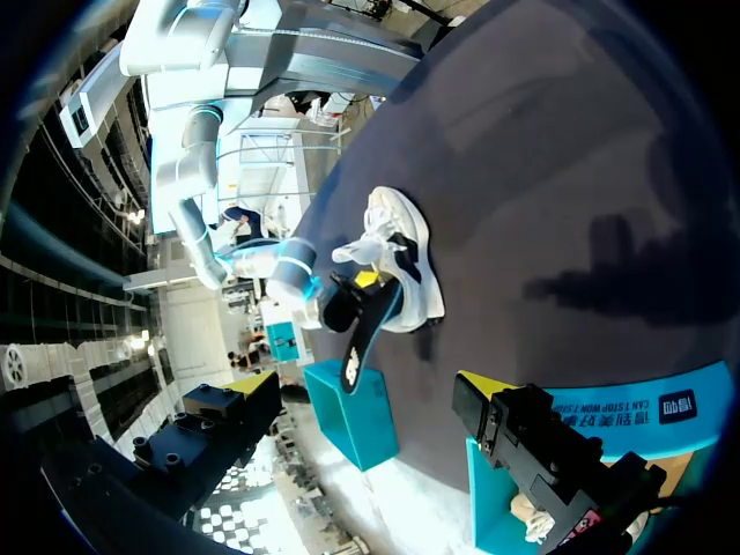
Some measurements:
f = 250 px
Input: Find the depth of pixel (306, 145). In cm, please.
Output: It's 296.9 centimetres away.
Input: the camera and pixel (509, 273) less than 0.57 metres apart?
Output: Yes.
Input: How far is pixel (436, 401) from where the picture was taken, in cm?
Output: 47.5 centimetres, roughly.
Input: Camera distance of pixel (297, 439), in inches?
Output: Approximately 250.2 inches.
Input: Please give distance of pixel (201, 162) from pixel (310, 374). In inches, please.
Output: ~29.1 inches
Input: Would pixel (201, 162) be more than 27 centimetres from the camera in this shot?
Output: Yes.
